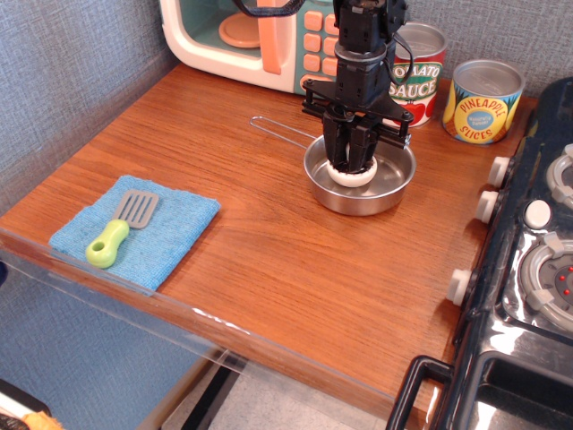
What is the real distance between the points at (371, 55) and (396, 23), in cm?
3.0
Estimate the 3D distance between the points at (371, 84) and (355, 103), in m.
0.019
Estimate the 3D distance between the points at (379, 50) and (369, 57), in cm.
1.4
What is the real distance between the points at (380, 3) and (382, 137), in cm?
10.6
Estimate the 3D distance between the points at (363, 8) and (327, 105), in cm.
10.3
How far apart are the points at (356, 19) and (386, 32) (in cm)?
2.4
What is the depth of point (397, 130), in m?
0.447
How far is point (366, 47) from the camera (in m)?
0.405
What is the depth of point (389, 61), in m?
0.440
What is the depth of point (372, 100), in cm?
44.3
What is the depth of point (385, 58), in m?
0.432
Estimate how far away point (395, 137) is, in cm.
44.2
